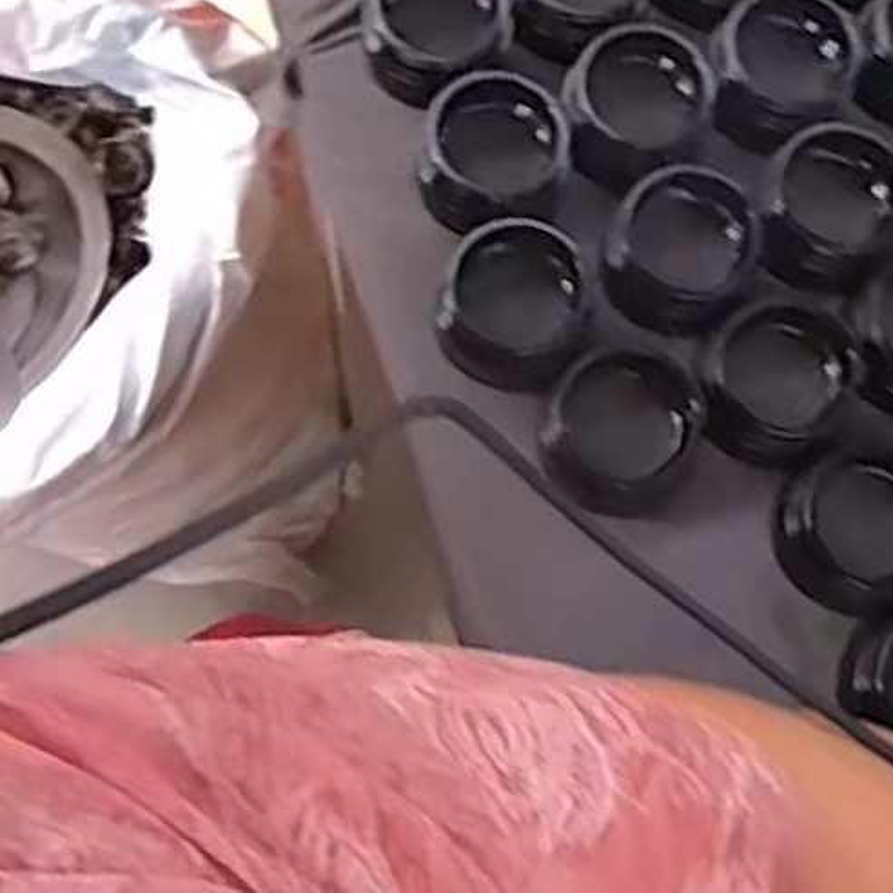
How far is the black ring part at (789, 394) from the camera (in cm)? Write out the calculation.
Endpoints: (763, 300), (764, 468)
Actual size ≈ 6.9 cm
Size in the image = √((764 - 763)² + (468 - 300)²) = 168 px
Focal length ≈ 1160 px
Depth = focal length × actual size / size in the image = 1160 × 6.9 / 168 = 47.6 cm
